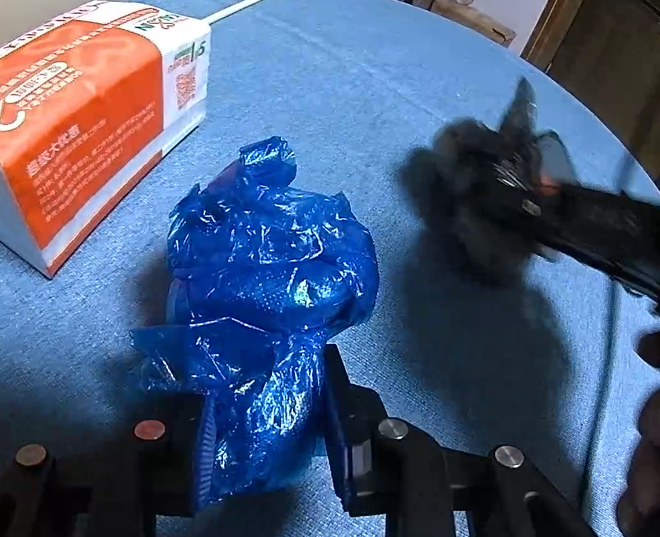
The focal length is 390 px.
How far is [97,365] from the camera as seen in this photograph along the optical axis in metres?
0.139

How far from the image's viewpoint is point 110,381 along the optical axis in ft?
0.454

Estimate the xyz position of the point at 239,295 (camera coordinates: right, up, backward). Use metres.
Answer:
(-0.025, -0.008, -0.106)

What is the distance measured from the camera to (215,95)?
0.257 m

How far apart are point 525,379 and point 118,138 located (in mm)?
245

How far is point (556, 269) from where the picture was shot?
10.15 inches

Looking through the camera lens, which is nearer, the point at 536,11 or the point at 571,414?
the point at 571,414

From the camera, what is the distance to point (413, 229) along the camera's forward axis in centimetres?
23.3

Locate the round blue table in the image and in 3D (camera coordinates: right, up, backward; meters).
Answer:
(329, 73), at (0.005, 0.172, -0.320)

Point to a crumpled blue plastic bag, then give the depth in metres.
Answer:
(265, 278), 0.110 metres

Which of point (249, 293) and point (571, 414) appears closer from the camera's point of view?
point (249, 293)

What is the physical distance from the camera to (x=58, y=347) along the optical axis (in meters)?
0.137

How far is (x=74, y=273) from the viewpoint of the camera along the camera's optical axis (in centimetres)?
15.6

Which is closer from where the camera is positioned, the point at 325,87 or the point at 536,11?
the point at 325,87

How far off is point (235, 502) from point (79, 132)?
0.521 ft

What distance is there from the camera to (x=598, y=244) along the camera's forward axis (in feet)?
0.446

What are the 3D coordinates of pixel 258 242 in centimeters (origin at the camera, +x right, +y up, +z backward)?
(-2.1, 0.8, -11.6)

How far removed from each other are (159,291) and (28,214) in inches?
2.72

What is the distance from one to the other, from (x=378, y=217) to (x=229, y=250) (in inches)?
5.15
